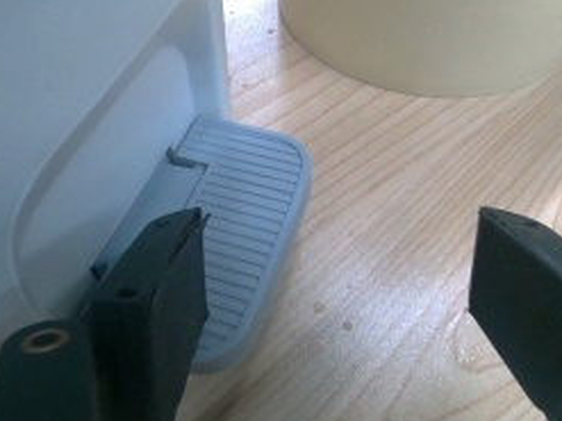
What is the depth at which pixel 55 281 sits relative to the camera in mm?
100

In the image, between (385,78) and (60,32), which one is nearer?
(60,32)

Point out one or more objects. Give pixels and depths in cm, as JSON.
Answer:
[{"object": "grey ribbed pedal", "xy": [246, 226], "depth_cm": 13.2}]

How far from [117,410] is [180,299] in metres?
0.019

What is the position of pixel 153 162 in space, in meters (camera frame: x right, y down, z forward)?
(-0.034, -0.013, 0.132)

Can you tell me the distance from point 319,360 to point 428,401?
0.103 ft

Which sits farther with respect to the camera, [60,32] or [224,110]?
[224,110]

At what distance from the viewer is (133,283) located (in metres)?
0.071

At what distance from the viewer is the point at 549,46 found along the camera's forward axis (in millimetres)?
182

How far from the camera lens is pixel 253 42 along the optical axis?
8.30 inches

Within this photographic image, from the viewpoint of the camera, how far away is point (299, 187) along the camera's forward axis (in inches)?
5.46

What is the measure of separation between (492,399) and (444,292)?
0.033 meters

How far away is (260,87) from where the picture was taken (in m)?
0.197

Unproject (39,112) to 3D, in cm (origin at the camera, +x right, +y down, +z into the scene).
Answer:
(-4.0, -1.6, 8.3)

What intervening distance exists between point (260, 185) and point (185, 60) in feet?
0.126

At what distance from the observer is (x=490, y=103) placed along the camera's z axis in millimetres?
191

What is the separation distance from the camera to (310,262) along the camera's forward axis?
0.156 meters
